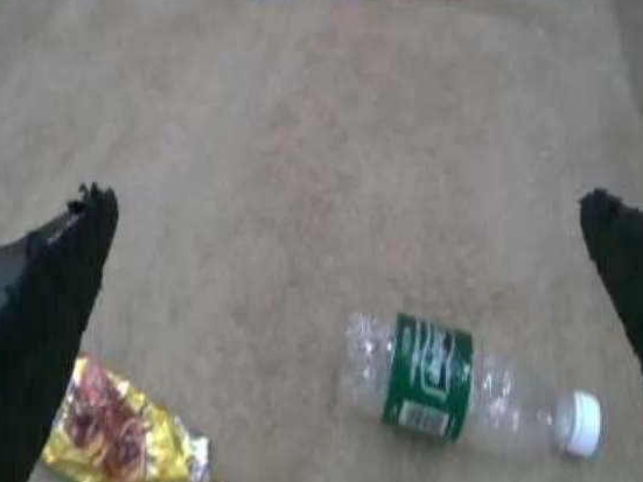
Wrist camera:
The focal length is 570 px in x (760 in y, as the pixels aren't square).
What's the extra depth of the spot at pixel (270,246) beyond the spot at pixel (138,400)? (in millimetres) 84 millimetres.
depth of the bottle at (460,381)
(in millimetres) 382 millimetres.
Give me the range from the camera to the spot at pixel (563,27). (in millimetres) 688 millimetres.
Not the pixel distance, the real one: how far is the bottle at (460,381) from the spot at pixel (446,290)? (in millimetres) 121 millimetres.
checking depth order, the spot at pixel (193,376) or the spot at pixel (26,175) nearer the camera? The spot at pixel (193,376).
